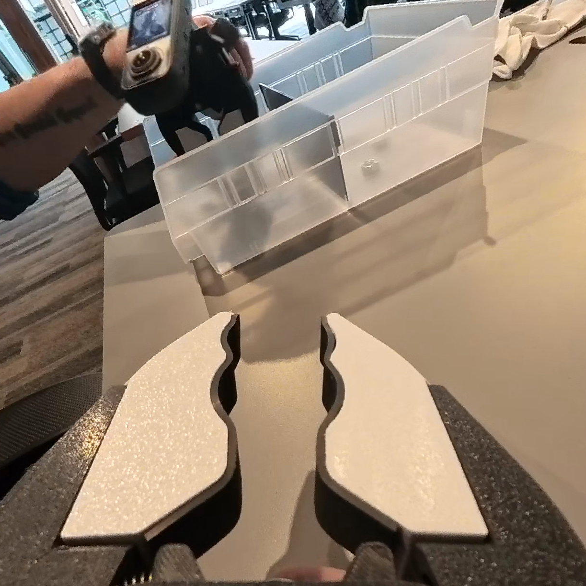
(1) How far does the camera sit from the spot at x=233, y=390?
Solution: 0.109 metres
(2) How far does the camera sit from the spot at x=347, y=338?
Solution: 0.110 metres
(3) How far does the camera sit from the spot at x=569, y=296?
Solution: 0.211 metres
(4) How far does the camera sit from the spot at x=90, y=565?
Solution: 0.053 metres
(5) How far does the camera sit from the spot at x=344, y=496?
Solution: 0.065 metres
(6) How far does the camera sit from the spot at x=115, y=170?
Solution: 1.819 metres
